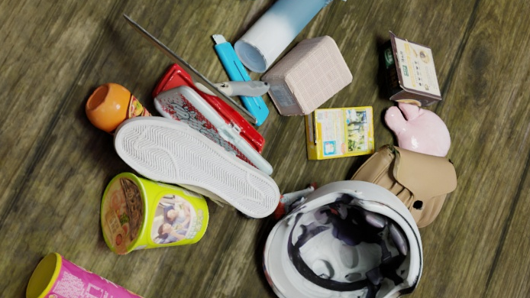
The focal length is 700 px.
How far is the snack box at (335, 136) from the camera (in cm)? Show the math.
Edge pixels: (305, 132), (373, 132)
True size parallel to the image plane ≈ 12.0 cm
Size in pixels = 373 - 305 = 68 px
Depth = focal length × true size / size in pixels = 700 × 12.0 / 68 = 123.5 cm
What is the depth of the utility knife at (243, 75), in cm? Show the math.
Edge pixels: (215, 34), (264, 121)
True size parallel to the image plane ≈ 15.9 cm
Size in pixels = √((264 - 215)² + (121 - 34)²) = 100 px
Depth = focal length × true size / size in pixels = 700 × 15.9 / 100 = 111.3 cm
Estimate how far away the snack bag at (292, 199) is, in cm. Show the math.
Edge pixels: (272, 214), (316, 183)
True size parallel to the image plane ≈ 9.1 cm
Size in pixels = √((316 - 272)² + (214 - 183)²) = 54 px
Depth = focal length × true size / size in pixels = 700 × 9.1 / 54 = 118.0 cm
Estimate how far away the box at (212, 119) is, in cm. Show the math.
Edge pixels: (158, 81), (273, 171)
True size parallel to the image plane ≈ 21.7 cm
Size in pixels = √((273 - 158)² + (171 - 81)²) = 146 px
Depth = focal length × true size / size in pixels = 700 × 21.7 / 146 = 104.0 cm
